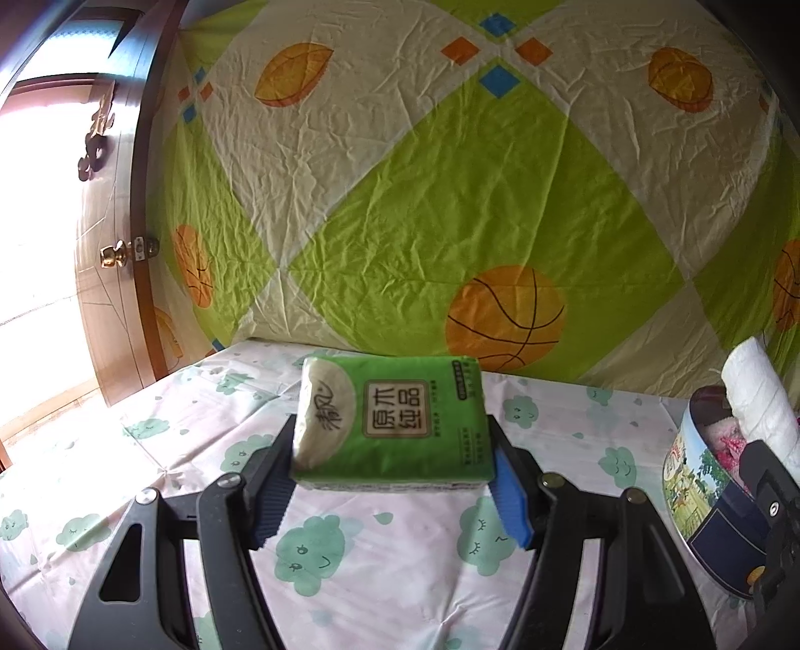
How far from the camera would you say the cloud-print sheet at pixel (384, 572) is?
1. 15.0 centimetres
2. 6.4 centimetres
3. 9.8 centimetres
1. 15.0 centimetres
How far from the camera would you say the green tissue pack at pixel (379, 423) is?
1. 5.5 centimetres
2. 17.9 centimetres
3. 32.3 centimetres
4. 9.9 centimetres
4. 9.9 centimetres
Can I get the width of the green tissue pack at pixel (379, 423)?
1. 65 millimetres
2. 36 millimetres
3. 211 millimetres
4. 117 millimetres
1. 65 millimetres
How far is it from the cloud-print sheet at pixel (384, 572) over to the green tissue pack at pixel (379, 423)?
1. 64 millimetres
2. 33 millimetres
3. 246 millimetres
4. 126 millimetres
4. 126 millimetres
